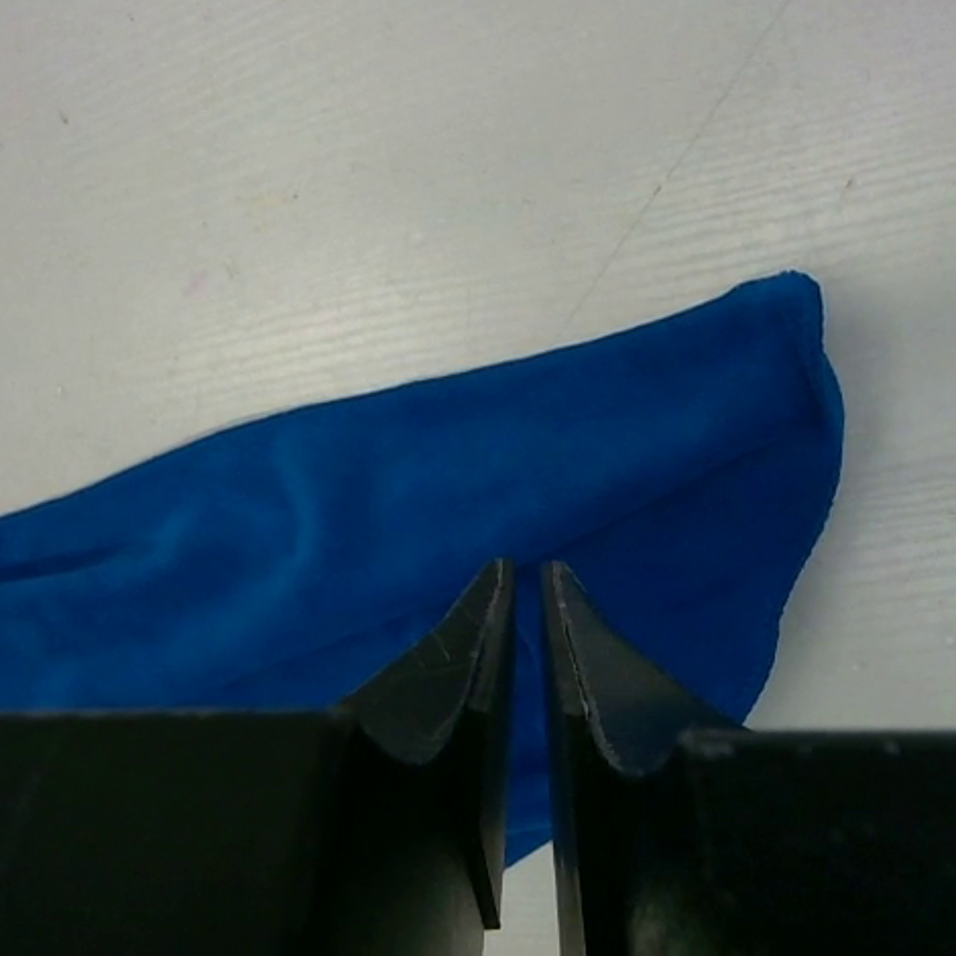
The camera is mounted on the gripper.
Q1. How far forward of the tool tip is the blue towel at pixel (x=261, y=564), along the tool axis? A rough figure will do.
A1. It's 67mm.

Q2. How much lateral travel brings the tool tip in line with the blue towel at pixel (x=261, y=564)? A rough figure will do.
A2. Should be 89mm left.

